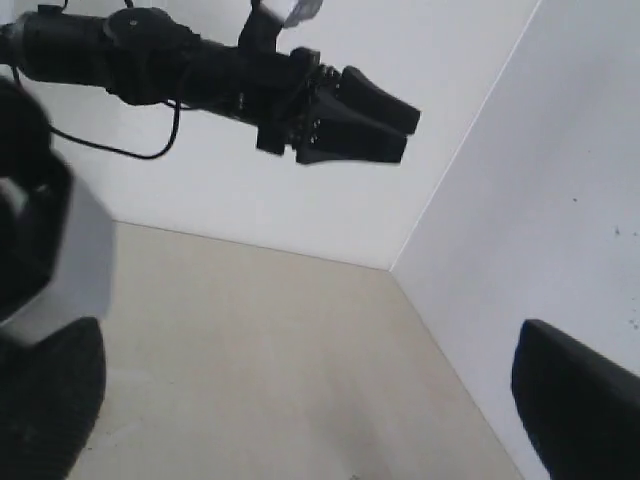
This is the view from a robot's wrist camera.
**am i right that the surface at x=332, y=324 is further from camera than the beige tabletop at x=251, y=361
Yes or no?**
yes

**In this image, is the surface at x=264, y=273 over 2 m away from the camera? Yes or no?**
no

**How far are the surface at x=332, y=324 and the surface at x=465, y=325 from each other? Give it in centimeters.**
27.7 cm

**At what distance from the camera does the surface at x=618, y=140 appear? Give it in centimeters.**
79.1 cm

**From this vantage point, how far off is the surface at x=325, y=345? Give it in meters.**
0.926 m

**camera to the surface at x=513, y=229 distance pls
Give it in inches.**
37.4 in

